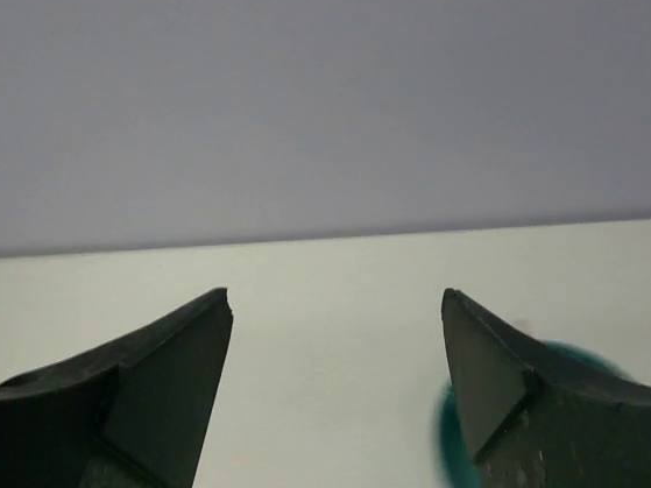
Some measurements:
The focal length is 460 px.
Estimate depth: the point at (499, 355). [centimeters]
9.0 centimeters or so.

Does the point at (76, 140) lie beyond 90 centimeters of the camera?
no

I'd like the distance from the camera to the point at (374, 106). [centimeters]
I'd say 46.7 centimeters.

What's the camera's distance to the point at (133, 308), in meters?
Somewhere near 0.583 meters.

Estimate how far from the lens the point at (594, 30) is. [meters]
It's 0.378 meters away.

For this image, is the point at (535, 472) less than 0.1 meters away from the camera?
yes

